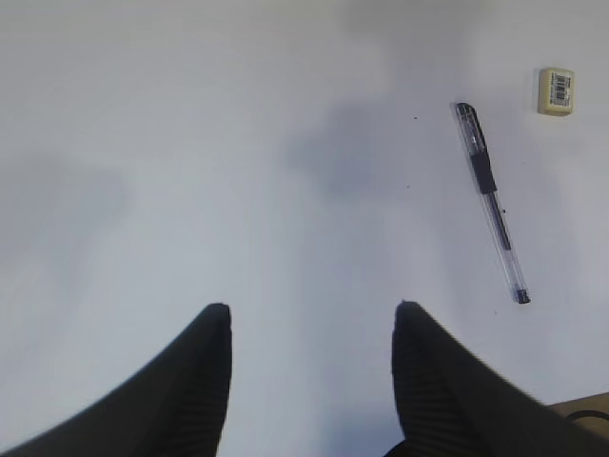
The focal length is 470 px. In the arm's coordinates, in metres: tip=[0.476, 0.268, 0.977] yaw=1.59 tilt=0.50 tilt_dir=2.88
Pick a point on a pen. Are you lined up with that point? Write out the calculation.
Pen: at (468, 119)
Where the gripper would land: (264, 290)
Error right in the image ≈ 0.146 m
Error up in the image ≈ 0.124 m
Image right, in the arm's axes = (cos(yaw), sin(yaw)) = (cos(1.59), sin(1.59)) = (-0.019, 1.000)
Image up, in the arm's axes = (-sin(yaw), cos(yaw)) = (-1.000, -0.019)
Move = error right × image right + error up × image up = 0.146 × (-0.019, 1.000) + 0.124 × (-1.000, -0.019) = (-0.127, 0.144) m
Target = tip + move = (0.476, 0.268) + (-0.127, 0.144) = (0.349, 0.412) m
Length of the move = √((-0.127)² + 0.144²) = 0.192 m
Lined up (within 0.02 m)? 0.192 ≥ 0.02, so no
